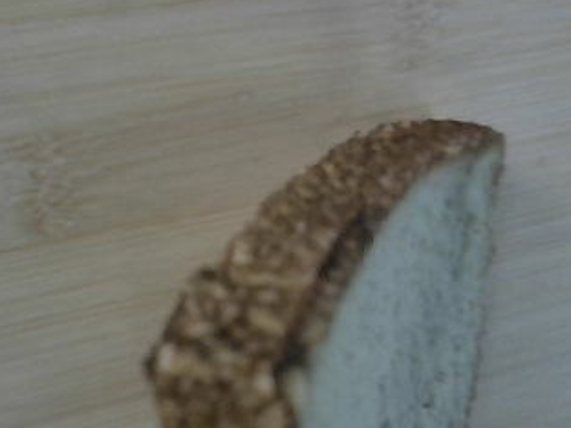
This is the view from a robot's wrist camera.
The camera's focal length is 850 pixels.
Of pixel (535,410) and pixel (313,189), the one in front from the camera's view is pixel (313,189).
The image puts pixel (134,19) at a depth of 15 centimeters.
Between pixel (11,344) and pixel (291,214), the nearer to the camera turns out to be pixel (291,214).
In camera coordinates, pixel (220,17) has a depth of 15 centimeters.
